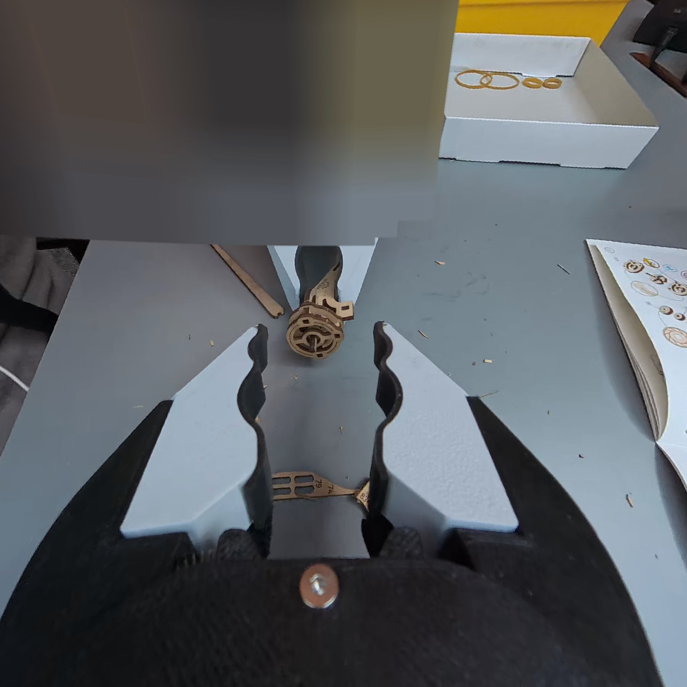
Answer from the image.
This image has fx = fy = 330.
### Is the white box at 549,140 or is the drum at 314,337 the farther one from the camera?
Probably the white box.

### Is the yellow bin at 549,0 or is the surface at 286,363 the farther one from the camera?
Probably the yellow bin at 549,0.

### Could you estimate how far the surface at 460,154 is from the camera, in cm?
Roughly 31.0 cm from the viewpoint.

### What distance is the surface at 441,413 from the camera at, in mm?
89 mm or so.

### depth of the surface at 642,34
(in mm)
Somewhere near 465 mm.

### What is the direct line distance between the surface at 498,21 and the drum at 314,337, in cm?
Roughly 44.9 cm in a straight line.

